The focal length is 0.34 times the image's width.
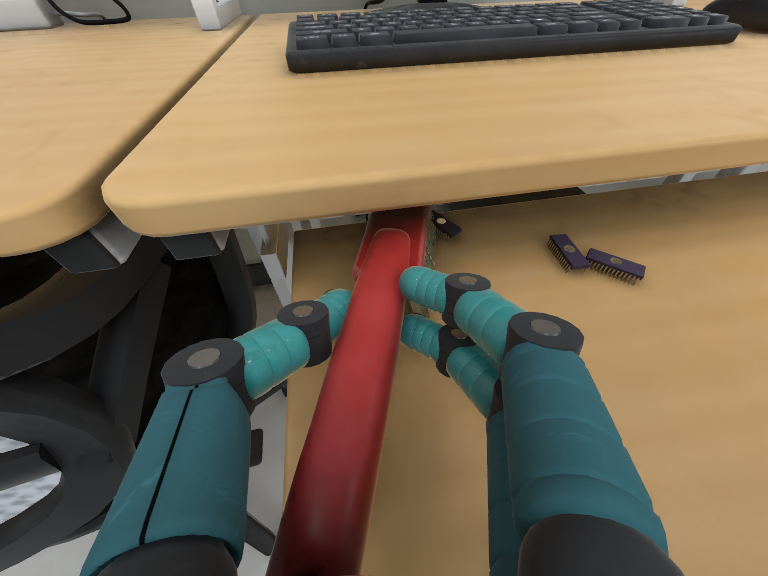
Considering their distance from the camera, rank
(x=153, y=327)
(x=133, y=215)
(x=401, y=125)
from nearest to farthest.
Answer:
(x=133, y=215)
(x=401, y=125)
(x=153, y=327)

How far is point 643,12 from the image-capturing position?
284 millimetres

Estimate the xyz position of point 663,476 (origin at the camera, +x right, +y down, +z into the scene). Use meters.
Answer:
(0.129, 0.087, 0.132)

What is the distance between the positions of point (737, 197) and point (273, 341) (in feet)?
1.449

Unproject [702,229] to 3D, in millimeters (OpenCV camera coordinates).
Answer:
(278, -51, 251)

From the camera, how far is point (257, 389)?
0.277 feet

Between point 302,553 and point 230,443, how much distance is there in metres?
0.028

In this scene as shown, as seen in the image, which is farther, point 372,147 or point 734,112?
point 734,112

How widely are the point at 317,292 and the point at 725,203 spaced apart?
39.3cm

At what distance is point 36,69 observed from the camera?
264 millimetres

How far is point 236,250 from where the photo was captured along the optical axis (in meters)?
0.410

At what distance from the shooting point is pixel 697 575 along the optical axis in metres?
0.111

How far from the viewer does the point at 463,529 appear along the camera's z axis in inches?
4.77

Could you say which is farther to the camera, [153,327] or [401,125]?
[153,327]

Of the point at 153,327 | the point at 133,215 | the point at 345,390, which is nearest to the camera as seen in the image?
the point at 345,390

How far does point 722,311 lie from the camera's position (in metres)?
0.193

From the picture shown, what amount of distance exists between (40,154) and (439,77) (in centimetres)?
24.1

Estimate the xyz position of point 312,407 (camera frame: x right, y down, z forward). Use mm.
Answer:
(-39, 65, 156)

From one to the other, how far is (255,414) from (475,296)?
0.859m

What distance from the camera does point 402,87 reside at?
0.201m

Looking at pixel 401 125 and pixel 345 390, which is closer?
pixel 345 390

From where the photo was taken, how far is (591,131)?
0.469 feet

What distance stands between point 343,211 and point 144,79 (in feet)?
0.797
